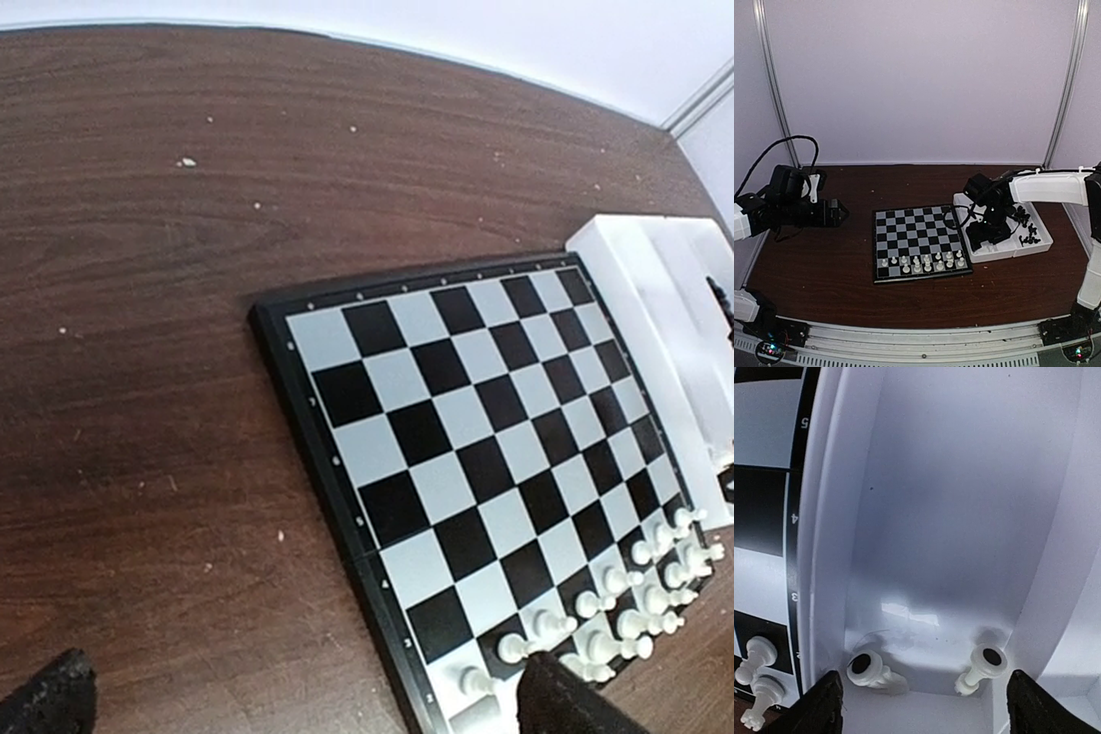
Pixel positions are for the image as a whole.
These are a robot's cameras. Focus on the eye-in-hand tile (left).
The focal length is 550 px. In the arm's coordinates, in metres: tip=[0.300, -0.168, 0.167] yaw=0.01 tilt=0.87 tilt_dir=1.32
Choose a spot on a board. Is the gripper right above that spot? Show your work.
Board: at (483, 438)
Where the gripper would land: (207, 649)
Error right in the picture ≈ 0.146 m
Error up in the picture ≈ 0.113 m
Picture right, in the arm's axes = (cos(yaw), sin(yaw)) = (cos(0.01), sin(0.01)) = (1.000, 0.010)
Picture up, in the arm's axes = (-sin(yaw), cos(yaw)) = (-0.010, 1.000)
Move = error right × picture right + error up × picture up = 0.146 × (1.000, 0.010) + 0.113 × (-0.010, 1.000) = (0.145, 0.114) m
New position = tip + move = (0.300, -0.168) + (0.145, 0.114) = (0.445, -0.054) m
Length of the move = √(0.145² + 0.114²) = 0.184 m
Lined up (within 0.02 m)? 0.184 ≥ 0.02, so no
